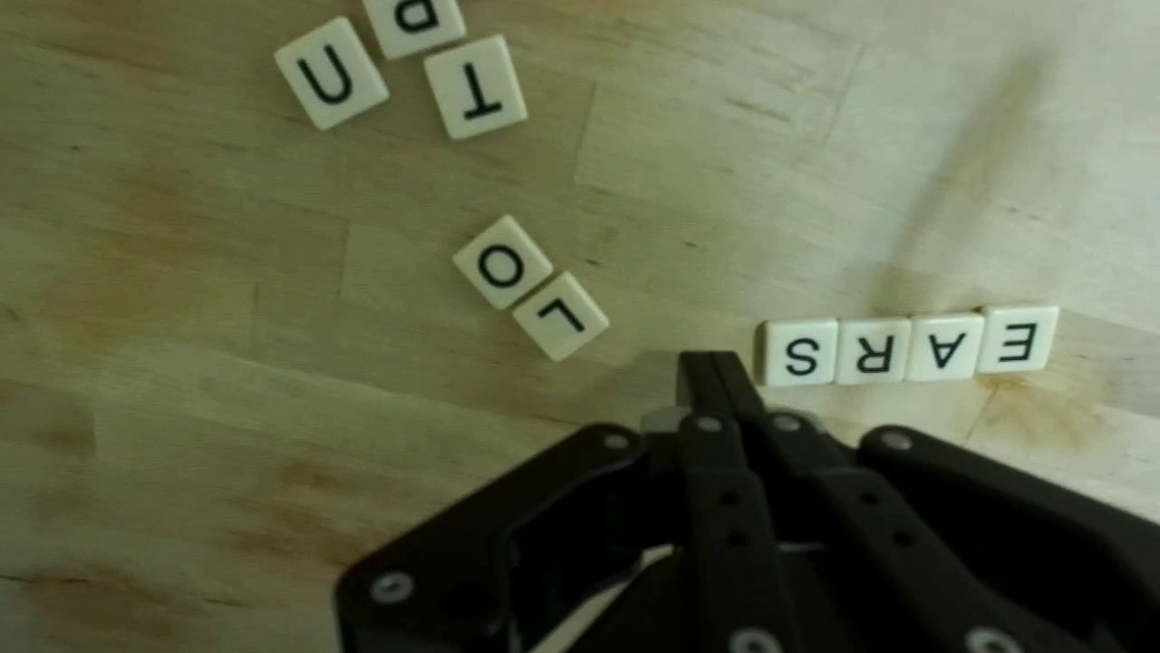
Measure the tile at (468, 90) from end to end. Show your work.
Actual span ~ 1.9 cm
Edges: (437, 100), (515, 76)
Span in pixels = sqrt((515 - 437)**2 + (100 - 76)**2) = 82 px
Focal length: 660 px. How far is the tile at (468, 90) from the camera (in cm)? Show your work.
Depth = focal length * actual span / span in pixels = 660 * 1.9 / 82 = 15.3 cm
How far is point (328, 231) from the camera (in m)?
0.166
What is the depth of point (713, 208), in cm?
16.4
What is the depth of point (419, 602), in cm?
8.3
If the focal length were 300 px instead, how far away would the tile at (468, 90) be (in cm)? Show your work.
Depth = focal length * actual span / span in pixels = 300 * 1.9 / 82 = 7.0 cm
